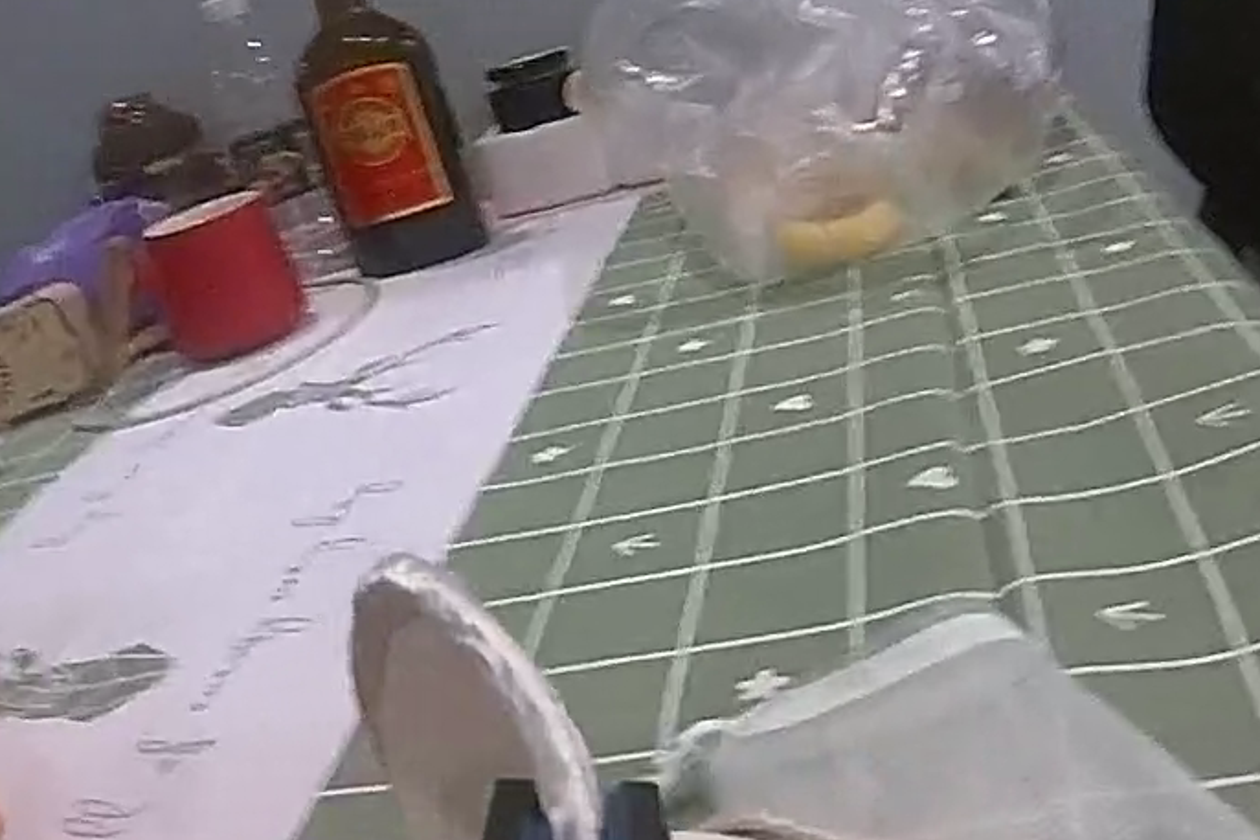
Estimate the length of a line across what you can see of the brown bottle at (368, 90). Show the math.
Actual size ≈ 9.1 cm
Opposite edges: (306, 112), (437, 68)
Size in the image = √((437 - 306)² + (112 - 68)²) = 138 px
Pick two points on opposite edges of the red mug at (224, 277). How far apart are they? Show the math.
Actual size ≈ 8.4 cm
Opposite edges: (161, 302), (287, 253)
Size in the image = √((287 - 161)² + (302 - 253)²) = 135 px
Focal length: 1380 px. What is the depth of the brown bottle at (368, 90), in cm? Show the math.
Depth = focal length · actual size / size in the image = 1380 · 9.1 / 138 = 91.0 cm
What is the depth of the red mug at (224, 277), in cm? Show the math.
Depth = focal length · actual size / size in the image = 1380 · 8.4 / 135 = 85.9 cm
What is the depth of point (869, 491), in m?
0.429
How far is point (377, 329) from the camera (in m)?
0.790
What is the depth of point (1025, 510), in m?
0.388
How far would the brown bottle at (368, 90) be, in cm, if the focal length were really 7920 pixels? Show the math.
Depth = focal length · actual size / size in the image = 7920 · 9.1 / 138 = 522.3 cm
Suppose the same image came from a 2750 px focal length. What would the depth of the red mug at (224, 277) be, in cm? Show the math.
Depth = focal length · actual size / size in the image = 2750 · 8.4 / 135 = 171.1 cm
